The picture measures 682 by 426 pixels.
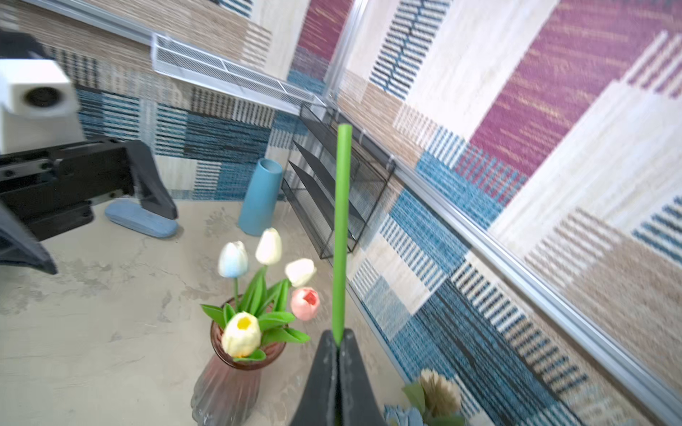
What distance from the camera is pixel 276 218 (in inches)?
34.37

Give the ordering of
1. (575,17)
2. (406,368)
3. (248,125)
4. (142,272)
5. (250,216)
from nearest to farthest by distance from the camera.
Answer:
(575,17), (142,272), (406,368), (250,216), (248,125)

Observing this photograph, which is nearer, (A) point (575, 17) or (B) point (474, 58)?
(A) point (575, 17)

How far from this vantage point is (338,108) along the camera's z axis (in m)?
0.77

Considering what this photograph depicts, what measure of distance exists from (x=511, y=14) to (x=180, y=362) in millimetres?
845

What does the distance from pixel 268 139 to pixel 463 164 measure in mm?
630

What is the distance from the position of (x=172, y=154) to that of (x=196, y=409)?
624mm

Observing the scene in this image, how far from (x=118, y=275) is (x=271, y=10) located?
0.70m

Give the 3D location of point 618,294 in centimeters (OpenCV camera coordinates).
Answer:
(41.0, 11.2, 36.8)

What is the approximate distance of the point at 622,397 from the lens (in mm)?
372

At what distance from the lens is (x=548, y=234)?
424mm

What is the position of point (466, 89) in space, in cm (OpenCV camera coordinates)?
(26.3, -24.2, 51.1)

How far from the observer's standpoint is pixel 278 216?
2.922 feet

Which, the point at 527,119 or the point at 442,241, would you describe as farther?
the point at 442,241

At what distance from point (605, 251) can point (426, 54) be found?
495 mm

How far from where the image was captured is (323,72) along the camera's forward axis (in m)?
0.81

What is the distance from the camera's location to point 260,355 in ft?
0.95

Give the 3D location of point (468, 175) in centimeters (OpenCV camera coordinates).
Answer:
(27.1, -7.4, 52.0)

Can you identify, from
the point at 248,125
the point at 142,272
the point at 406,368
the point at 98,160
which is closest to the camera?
the point at 98,160

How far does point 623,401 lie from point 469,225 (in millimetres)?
311

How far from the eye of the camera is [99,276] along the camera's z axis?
0.49 meters

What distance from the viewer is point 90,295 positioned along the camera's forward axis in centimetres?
45.6

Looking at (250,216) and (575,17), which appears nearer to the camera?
(575,17)
